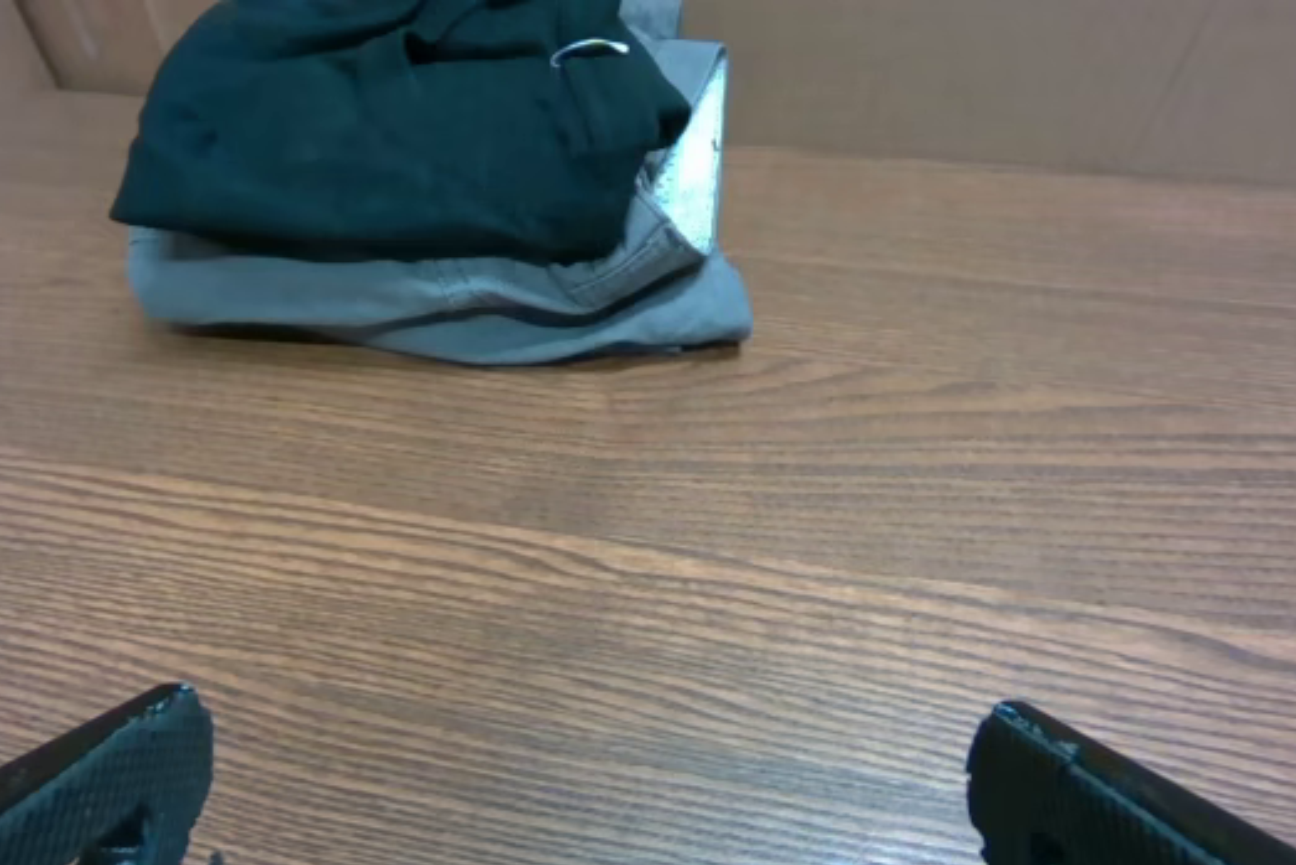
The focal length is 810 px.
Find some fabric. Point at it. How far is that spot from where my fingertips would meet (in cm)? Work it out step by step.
Where the fingertips would meet: at (589, 732), depth ≈ 9.5 cm
Fabric: at (372, 127), depth ≈ 32.4 cm
Forward = object depth − fingertip depth = 32.4 − 9.5 = 22.9 cm
Right of the fingertips ≈ -9.0 cm
Down from the fingertips ≈ -16.3 cm
Total distance = √(forward² + right² + down²) = √(22.9² + (-9.0)² + (-16.3)²) = 29.5 cm
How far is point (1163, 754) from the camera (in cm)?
22.1
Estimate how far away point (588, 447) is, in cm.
31.5
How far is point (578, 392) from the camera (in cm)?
34.1
